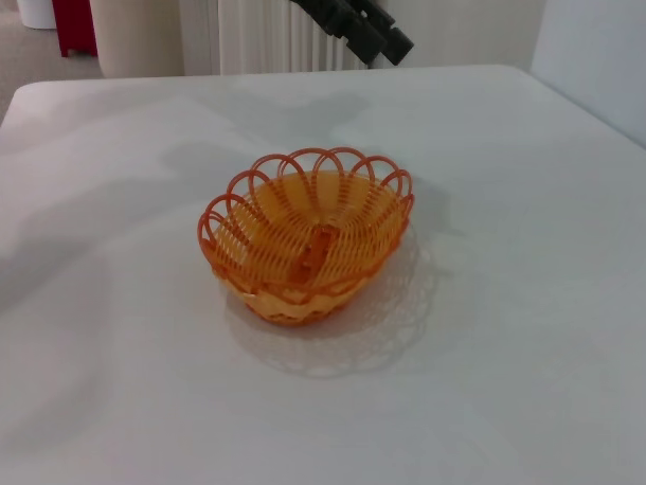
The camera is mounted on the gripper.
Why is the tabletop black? The tabletop isn't black; it is white.
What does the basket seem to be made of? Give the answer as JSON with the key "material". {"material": "woven plastic or wicker"}
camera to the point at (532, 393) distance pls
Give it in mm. roughly 329 mm
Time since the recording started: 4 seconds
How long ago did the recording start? 4 seconds ago
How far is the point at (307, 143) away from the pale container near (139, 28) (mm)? roughly 1342 mm
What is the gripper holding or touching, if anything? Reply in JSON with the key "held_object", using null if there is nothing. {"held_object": null}
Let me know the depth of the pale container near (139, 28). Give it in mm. roughly 1740 mm
